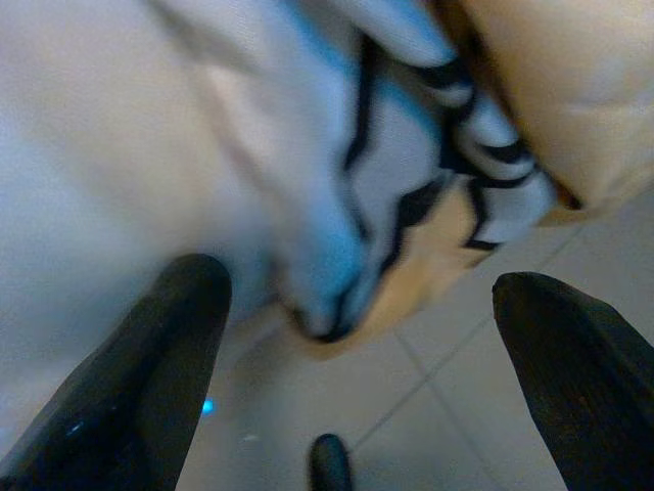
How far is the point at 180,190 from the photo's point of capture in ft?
0.291

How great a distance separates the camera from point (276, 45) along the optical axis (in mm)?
70

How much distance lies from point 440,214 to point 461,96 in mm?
47

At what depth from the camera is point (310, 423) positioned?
608 mm

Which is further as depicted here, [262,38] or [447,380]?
[447,380]

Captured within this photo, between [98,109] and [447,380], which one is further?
[447,380]

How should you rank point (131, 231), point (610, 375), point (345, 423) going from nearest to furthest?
point (610, 375) < point (131, 231) < point (345, 423)

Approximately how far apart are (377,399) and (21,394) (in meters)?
0.611

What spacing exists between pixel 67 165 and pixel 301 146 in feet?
0.145

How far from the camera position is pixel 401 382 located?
0.671 meters

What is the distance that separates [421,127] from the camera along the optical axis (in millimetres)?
88

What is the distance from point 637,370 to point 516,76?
0.056 metres

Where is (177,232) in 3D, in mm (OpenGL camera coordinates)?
(-35, 3, -94)

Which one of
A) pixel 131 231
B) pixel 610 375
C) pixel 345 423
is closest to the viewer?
pixel 610 375

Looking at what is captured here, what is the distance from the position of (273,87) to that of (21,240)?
0.186ft

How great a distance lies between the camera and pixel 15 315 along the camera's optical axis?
86 millimetres

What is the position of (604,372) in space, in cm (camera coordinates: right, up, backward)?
(4.2, -2.0, -6.4)

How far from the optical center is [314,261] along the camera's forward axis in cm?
10.0

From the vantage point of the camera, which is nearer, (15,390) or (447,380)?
(15,390)

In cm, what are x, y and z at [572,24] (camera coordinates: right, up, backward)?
(4.1, 3.7, -7.0)

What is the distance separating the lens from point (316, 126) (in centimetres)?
8.1

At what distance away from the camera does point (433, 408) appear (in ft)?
2.229

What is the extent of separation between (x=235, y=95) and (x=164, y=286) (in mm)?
40
